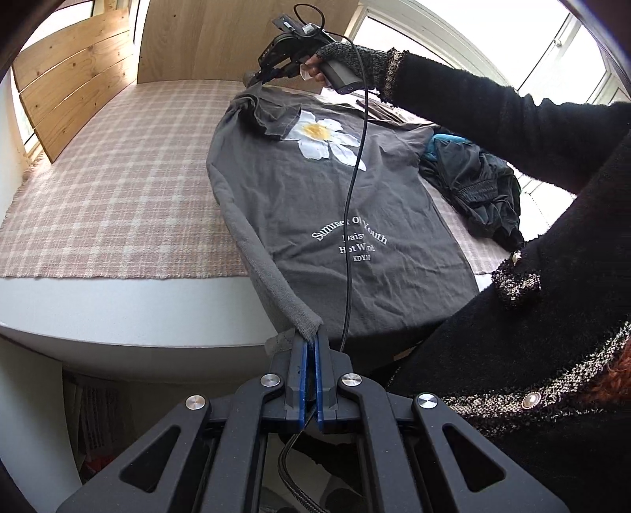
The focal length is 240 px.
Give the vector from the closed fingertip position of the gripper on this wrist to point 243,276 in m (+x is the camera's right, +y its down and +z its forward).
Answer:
(-0.071, -0.023, 0.117)

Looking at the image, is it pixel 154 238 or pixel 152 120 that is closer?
pixel 154 238

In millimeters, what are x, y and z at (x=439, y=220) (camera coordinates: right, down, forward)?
(249, -90, 426)

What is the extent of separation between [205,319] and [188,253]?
0.076 m

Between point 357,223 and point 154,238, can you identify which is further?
point 357,223

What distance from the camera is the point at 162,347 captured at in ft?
0.610

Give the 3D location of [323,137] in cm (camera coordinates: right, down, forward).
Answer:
(2.3, -25.1, 42.9)

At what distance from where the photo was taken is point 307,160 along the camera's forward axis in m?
0.373

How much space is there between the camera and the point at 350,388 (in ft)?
0.229

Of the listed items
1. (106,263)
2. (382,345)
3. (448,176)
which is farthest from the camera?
(448,176)

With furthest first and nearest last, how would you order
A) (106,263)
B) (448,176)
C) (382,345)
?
1. (448,176)
2. (382,345)
3. (106,263)

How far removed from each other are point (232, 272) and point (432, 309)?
26.7 centimetres

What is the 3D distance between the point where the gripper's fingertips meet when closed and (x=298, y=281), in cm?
12.6

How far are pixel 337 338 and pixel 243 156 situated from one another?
286 mm

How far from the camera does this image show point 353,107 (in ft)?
1.788

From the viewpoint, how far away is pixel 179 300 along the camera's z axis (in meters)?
0.212

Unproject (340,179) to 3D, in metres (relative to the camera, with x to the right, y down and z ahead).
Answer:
(0.045, -0.138, 0.372)

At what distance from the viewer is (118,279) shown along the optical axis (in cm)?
19.5

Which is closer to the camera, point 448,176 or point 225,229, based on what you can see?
point 225,229

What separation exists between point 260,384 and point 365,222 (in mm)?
298

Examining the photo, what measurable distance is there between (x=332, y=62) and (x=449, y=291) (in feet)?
1.285

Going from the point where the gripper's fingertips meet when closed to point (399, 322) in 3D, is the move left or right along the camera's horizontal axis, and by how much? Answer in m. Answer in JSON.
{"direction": "right", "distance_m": 0.107}

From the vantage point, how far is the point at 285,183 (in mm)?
327

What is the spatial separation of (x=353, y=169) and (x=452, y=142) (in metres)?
0.315

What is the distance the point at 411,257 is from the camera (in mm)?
343

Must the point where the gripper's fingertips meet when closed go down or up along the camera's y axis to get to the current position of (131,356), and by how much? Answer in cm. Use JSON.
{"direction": "down", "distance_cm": 5.9}

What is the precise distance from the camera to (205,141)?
0.329 metres
